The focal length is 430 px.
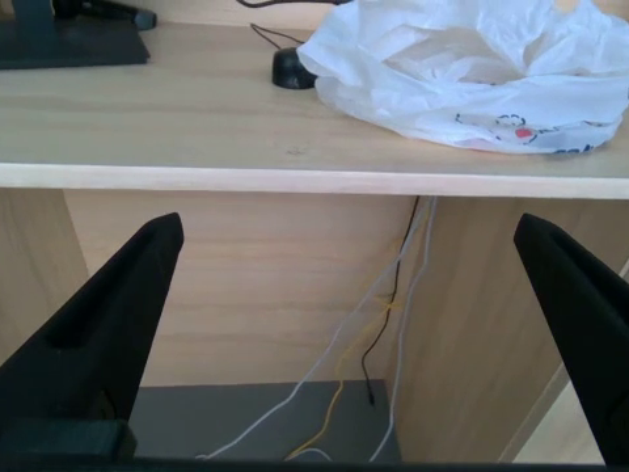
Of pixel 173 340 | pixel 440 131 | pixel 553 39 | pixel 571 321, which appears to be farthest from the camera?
pixel 173 340

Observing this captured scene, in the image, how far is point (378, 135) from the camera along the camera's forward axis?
384 mm

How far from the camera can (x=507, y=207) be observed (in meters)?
0.63

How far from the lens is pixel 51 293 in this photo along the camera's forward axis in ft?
2.52

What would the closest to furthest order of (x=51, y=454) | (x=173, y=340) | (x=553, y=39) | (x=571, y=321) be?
(x=51, y=454)
(x=571, y=321)
(x=553, y=39)
(x=173, y=340)

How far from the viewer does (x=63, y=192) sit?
2.690 ft

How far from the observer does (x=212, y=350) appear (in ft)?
3.81

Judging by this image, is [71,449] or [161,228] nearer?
[71,449]

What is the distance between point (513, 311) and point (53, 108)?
620 millimetres

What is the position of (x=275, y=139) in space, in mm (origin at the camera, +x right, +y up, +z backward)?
(-33, 82, -366)

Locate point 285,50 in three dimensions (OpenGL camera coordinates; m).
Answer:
(-0.033, 0.208, -0.482)

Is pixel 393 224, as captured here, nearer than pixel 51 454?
No

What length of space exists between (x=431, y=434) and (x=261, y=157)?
0.81 m

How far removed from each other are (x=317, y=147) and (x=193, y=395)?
3.368ft

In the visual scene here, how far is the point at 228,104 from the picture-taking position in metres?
0.42

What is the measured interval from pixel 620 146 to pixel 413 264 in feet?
1.95

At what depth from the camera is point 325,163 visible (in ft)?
1.10

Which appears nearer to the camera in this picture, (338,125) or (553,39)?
(338,125)

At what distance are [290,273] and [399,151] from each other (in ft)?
2.22

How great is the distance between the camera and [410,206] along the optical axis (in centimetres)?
91.3

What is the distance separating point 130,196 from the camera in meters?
0.85

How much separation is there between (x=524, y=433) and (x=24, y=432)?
2.221 ft

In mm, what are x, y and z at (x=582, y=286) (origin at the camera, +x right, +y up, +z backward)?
(63, -12, -99)
